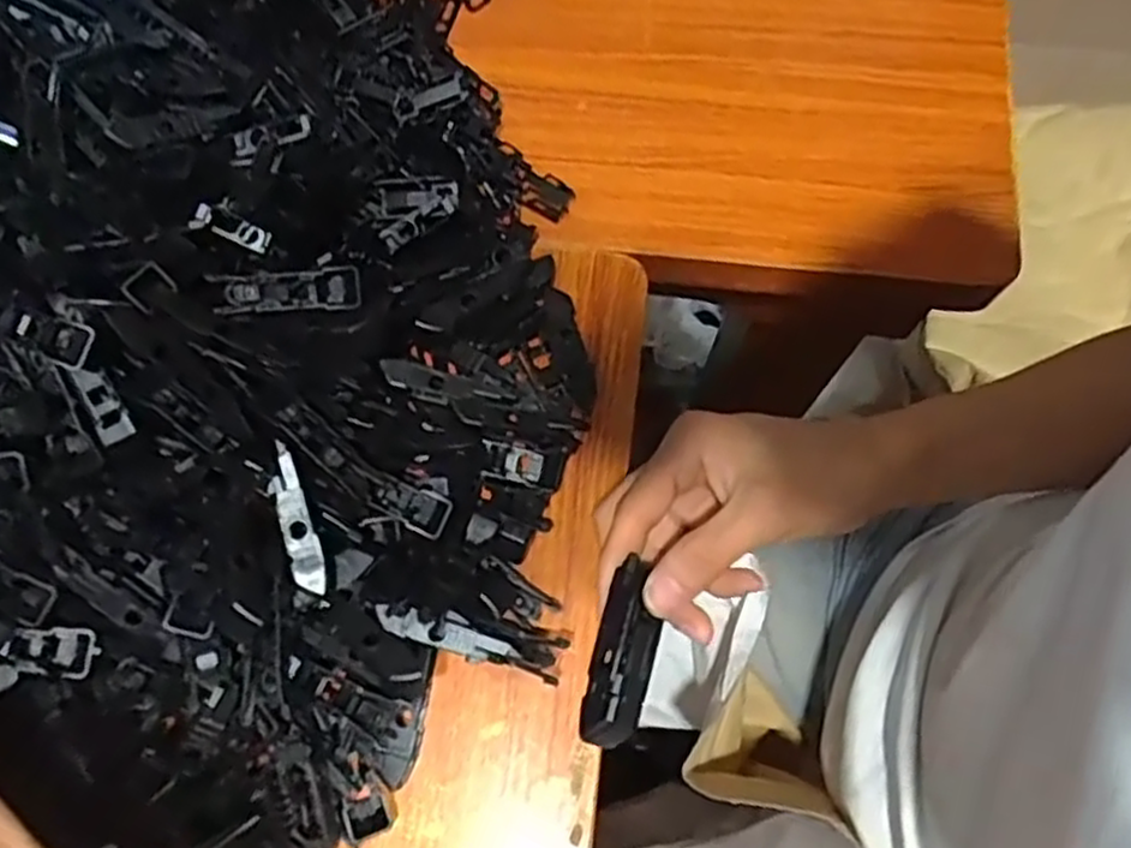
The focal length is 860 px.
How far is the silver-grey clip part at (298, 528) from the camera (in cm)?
35.8
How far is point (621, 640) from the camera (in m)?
0.309
